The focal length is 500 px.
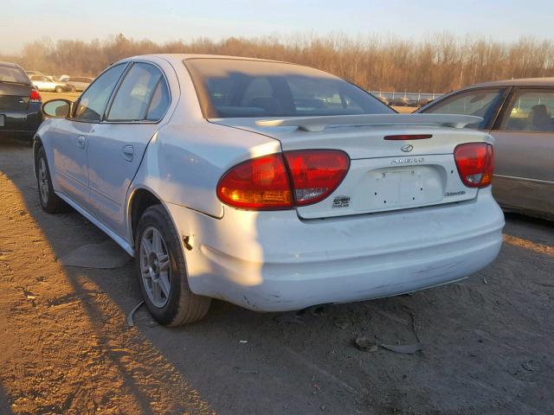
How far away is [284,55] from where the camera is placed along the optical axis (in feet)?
246

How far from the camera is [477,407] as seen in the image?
227 centimetres

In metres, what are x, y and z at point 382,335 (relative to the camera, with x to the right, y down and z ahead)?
(0.61, 0.73, 2.90)

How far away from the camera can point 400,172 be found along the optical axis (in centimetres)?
254

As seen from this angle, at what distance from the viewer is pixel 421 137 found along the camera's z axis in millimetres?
2566

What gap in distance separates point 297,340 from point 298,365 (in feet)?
0.88

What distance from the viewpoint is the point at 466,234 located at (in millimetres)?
2689

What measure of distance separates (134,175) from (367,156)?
1.44 metres

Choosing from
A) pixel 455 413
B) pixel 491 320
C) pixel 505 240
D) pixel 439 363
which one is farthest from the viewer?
pixel 505 240

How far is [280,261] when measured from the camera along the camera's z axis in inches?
87.4

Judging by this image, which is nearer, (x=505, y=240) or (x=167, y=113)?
(x=167, y=113)

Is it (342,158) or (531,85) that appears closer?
(342,158)

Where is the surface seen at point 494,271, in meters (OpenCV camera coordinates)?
(1.70, 0.50, 3.94)

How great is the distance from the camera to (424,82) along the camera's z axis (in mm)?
73500

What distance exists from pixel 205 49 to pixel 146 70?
73253 mm

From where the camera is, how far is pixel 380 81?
7406cm

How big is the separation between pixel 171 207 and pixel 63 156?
237cm

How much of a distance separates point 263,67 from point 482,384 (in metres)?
2.47

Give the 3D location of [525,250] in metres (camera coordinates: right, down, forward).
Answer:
(2.19, 0.38, 4.45)

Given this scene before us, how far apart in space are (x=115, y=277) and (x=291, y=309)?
180cm

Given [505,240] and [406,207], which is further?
[505,240]

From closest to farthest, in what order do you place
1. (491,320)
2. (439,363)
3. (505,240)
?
1. (439,363)
2. (491,320)
3. (505,240)

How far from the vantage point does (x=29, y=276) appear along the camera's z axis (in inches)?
142
